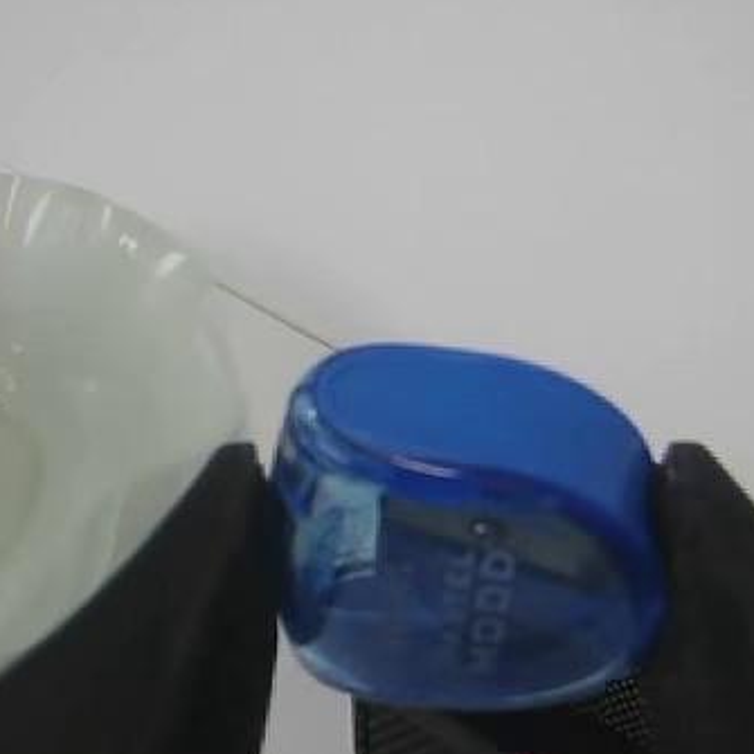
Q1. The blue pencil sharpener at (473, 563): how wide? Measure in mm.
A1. 35

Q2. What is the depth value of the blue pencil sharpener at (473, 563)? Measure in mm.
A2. 106

